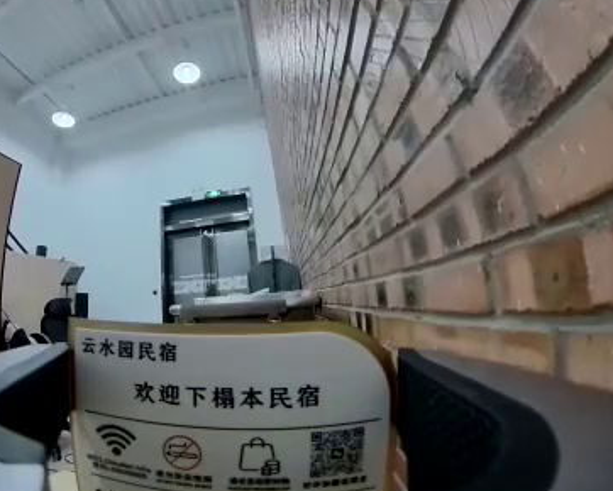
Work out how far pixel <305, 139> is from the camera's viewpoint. 3.4 feet
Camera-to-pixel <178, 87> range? 15.2 feet
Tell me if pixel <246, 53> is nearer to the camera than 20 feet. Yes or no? yes
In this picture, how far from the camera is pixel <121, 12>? 8.3 feet
